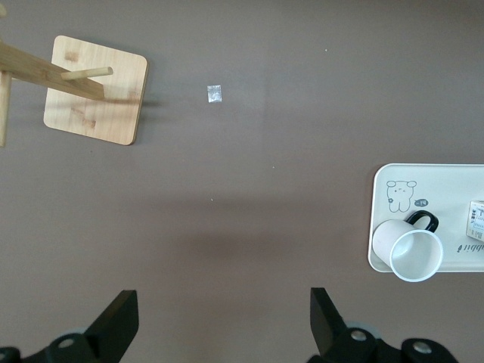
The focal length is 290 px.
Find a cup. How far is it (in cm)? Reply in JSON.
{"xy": [412, 251], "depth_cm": 56.9}
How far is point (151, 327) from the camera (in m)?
0.595
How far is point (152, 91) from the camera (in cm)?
52.9
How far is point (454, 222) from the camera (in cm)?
58.5
